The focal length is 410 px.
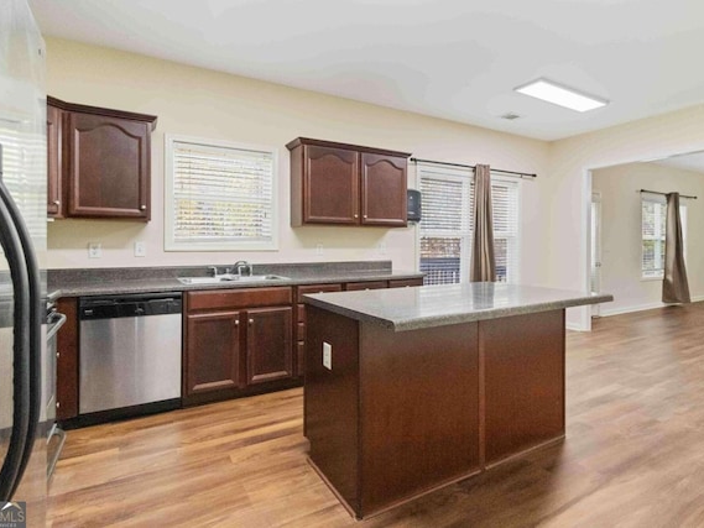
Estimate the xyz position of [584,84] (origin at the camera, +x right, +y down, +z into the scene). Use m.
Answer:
(2.26, -1.74, 4.01)

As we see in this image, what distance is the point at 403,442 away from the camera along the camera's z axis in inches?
75.5

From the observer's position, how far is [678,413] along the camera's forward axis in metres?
2.94

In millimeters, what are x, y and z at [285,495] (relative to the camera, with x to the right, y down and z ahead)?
(-325, 1121, 1964)

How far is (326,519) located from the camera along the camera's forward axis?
5.88ft

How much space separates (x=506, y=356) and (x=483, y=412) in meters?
0.33

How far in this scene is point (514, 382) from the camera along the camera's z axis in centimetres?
231

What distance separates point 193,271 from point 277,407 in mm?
1392

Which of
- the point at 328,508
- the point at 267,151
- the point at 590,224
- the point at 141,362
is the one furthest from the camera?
the point at 590,224

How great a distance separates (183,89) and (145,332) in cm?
212

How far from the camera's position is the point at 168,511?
72.1 inches

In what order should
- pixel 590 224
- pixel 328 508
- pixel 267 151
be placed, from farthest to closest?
1. pixel 590 224
2. pixel 267 151
3. pixel 328 508

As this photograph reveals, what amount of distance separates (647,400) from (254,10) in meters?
4.07

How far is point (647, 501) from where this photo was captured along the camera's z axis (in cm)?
194

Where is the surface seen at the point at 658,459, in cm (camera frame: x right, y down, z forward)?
(171, 109, 232)

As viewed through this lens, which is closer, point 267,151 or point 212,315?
point 212,315

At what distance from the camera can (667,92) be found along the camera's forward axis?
4213mm

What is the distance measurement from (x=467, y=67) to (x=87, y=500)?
403 centimetres

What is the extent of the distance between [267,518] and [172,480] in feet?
2.04

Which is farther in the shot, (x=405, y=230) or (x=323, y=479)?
(x=405, y=230)

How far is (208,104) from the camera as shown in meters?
3.62

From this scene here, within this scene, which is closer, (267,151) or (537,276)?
(267,151)

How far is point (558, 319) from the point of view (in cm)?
251
